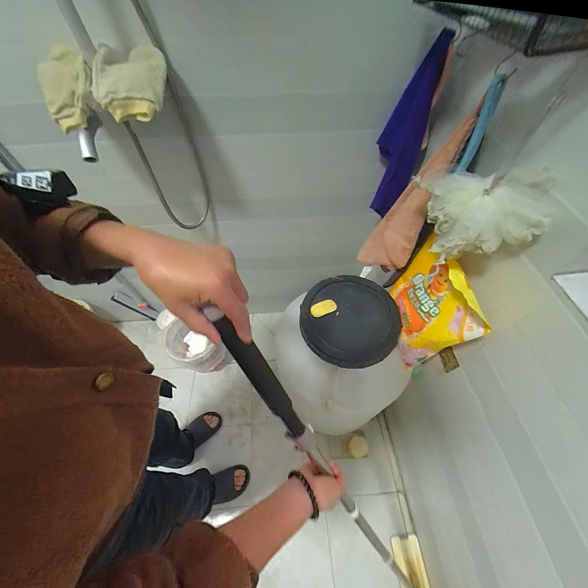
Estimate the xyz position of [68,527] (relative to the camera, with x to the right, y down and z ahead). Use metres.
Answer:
(-0.132, 0.137, 0.151)

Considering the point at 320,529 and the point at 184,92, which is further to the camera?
the point at 320,529

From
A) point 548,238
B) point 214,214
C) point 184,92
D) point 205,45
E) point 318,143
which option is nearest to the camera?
point 548,238

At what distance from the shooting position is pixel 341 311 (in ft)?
2.36

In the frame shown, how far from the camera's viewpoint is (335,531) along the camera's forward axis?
40.58 inches

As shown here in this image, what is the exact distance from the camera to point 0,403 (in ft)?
0.47

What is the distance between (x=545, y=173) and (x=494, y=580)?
1200mm

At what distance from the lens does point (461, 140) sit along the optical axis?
489 mm

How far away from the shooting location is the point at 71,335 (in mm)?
215

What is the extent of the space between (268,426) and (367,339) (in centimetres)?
78.6

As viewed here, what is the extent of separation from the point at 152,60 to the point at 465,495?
157.6 centimetres

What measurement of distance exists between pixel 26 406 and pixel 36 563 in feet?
0.27

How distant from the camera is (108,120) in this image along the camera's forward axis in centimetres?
63.3

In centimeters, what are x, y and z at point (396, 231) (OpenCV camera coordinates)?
(26.3, -16.1, 65.9)

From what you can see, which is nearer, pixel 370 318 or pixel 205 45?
pixel 205 45

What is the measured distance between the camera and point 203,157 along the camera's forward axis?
76.4cm

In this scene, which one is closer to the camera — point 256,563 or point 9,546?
point 9,546

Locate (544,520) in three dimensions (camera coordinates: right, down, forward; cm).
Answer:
(75.4, 68.3, 77.5)

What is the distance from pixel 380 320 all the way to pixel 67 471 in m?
0.65

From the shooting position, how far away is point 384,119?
0.68 metres

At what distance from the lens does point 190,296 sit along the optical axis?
0.26 meters

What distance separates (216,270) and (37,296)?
138mm

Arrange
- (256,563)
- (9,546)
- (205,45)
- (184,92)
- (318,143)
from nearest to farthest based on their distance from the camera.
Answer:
(9,546)
(256,563)
(205,45)
(184,92)
(318,143)
